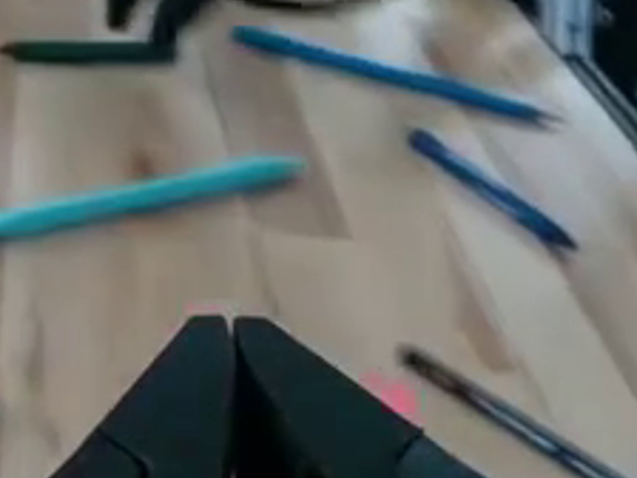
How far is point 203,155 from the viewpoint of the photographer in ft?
1.250

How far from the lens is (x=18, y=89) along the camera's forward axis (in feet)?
1.236

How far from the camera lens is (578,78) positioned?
56.1 centimetres

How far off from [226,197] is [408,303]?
0.080 meters

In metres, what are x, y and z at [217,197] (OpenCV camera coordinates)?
(-0.040, -0.016, 0.361)

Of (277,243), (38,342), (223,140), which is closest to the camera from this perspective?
(38,342)

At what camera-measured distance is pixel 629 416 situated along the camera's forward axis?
1.115ft

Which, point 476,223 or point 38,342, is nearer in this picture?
point 38,342

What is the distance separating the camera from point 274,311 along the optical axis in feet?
1.055

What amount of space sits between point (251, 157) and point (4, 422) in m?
0.164

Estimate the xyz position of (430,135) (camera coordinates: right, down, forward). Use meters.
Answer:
(0.050, -0.049, 0.442)

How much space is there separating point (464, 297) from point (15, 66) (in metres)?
0.213

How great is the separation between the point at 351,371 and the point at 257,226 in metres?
0.074

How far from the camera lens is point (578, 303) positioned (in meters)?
0.384

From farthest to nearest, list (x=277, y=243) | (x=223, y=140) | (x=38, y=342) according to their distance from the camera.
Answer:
(x=223, y=140), (x=277, y=243), (x=38, y=342)

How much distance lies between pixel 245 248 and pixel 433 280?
0.244ft

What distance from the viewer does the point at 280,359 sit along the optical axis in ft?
0.303

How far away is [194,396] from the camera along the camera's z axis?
8.1 cm

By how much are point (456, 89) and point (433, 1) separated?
0.408 feet

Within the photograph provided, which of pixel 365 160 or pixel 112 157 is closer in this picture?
pixel 112 157

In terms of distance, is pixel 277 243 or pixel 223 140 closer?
pixel 277 243

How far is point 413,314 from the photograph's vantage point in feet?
1.129

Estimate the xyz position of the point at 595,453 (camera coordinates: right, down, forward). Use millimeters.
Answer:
(88, 69, 320)
